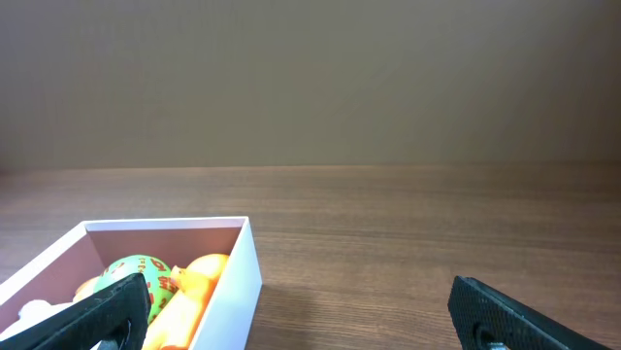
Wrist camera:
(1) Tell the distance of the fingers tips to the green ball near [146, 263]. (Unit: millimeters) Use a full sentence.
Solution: The green ball near [146, 263] is located 232 mm from the end effector's fingertips.
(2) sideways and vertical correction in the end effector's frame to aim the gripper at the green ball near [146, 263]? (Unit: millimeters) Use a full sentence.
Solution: The alignment correction needed for the green ball near [146, 263] in the gripper frame is 142 mm left and 114 mm down.
